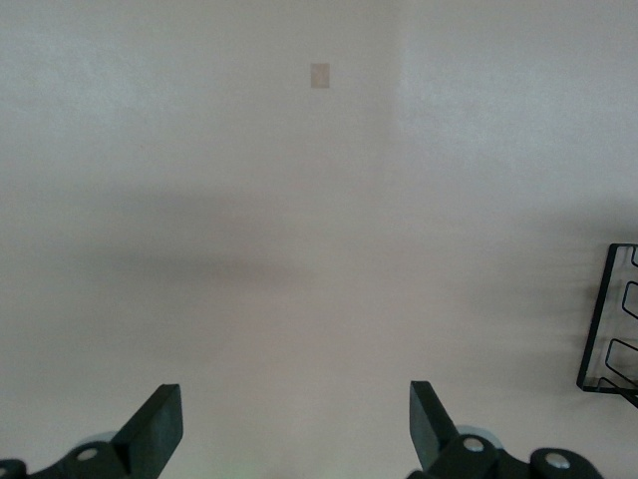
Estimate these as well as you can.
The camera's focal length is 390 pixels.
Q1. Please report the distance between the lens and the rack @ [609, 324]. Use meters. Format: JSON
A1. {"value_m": 0.557}

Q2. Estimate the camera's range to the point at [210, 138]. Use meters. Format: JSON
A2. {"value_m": 0.508}

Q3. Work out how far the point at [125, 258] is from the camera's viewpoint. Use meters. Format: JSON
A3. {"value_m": 0.550}

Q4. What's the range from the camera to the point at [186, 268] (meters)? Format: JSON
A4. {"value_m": 0.551}

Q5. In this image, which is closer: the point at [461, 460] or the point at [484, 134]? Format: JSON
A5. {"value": "point at [461, 460]"}

